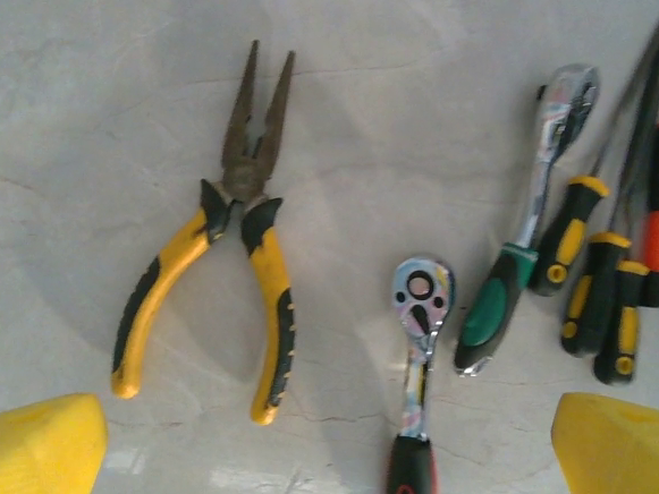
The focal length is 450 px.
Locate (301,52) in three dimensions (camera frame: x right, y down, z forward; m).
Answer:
(-0.013, -0.088, 0.202)

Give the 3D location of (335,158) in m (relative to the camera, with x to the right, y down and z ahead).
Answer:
(0.003, -0.041, 0.205)

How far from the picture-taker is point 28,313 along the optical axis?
0.611 ft

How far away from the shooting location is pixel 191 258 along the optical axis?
184 millimetres

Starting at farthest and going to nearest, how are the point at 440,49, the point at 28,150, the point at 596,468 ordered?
the point at 440,49 > the point at 28,150 > the point at 596,468

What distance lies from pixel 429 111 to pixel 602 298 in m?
0.121

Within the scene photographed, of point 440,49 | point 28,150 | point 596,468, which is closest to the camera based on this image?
point 596,468

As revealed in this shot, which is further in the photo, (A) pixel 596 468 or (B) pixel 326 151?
(B) pixel 326 151

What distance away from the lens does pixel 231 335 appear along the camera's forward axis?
199 millimetres

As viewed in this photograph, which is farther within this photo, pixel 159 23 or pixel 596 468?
pixel 159 23

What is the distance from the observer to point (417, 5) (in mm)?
209

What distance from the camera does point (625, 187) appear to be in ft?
0.741

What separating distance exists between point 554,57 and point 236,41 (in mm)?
154

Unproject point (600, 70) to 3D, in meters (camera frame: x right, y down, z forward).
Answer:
(0.137, -0.089, 0.224)

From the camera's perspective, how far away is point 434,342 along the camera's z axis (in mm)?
198

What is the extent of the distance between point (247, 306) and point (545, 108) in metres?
0.163

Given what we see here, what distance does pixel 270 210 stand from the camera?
19.0cm

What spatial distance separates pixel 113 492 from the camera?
0.631 ft

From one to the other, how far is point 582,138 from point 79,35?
9.40 inches

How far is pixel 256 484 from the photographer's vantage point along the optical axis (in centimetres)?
20.2

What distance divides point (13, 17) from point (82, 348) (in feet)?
0.466

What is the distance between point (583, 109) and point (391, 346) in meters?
0.141

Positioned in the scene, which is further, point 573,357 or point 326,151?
point 573,357
